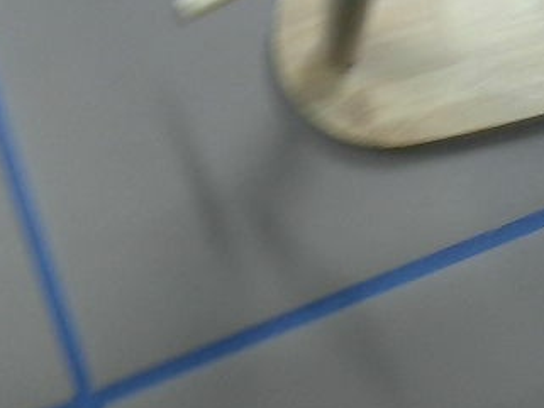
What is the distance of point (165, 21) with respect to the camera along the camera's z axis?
0.455 metres

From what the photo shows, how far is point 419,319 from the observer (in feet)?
1.357

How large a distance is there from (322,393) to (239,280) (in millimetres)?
74

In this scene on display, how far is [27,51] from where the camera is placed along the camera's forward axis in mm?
451

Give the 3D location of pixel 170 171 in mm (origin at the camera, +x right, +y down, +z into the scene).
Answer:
(-56, -18, 433)

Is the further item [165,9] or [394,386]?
[165,9]

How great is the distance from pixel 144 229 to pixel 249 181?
0.063 meters

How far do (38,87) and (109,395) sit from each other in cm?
17.6

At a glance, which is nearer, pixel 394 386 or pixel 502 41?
pixel 394 386

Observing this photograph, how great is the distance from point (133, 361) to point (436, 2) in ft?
0.853

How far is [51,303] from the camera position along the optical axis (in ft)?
1.363

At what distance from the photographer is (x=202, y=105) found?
44.2 centimetres

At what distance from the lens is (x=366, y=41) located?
0.448 meters

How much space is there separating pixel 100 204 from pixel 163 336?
8.0 cm

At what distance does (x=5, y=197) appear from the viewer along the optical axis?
0.430m

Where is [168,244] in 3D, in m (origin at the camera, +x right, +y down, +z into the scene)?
(-0.056, 0.022, 0.424)

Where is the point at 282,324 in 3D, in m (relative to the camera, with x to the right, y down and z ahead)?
(0.005, 0.063, 0.412)

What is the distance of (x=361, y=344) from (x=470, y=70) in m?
0.163

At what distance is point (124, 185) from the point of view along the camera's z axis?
0.431 meters

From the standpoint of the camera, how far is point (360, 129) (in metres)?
0.436

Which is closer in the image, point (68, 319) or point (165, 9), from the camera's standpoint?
point (68, 319)
